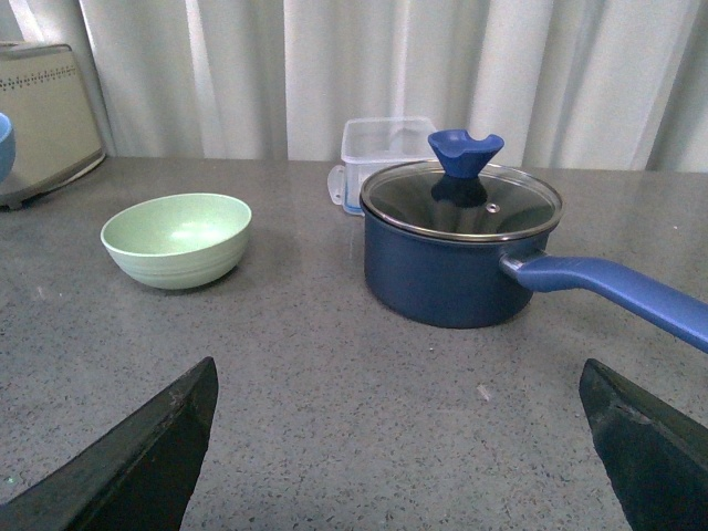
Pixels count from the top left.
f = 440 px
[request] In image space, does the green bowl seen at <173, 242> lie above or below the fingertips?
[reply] above
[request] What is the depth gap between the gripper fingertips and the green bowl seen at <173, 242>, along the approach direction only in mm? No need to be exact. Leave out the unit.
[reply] 346
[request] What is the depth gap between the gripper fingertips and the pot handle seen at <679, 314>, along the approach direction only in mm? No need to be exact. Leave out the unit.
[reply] 112
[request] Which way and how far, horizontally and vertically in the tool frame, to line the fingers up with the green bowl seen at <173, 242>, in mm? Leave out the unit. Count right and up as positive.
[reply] [-203, -140]
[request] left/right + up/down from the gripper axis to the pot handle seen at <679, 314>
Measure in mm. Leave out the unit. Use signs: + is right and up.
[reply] [163, -65]
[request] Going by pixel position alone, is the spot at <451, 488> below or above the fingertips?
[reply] below
